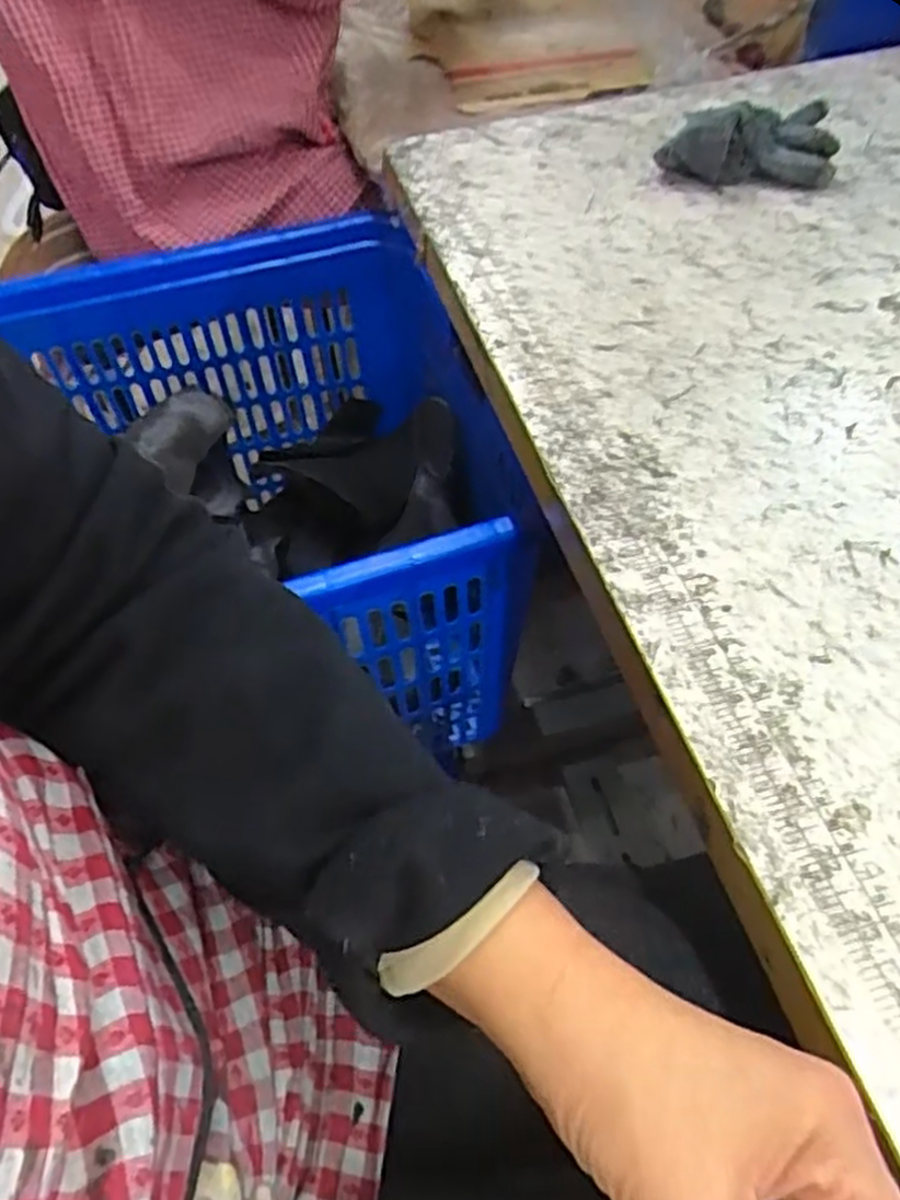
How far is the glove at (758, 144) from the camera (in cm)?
62.1
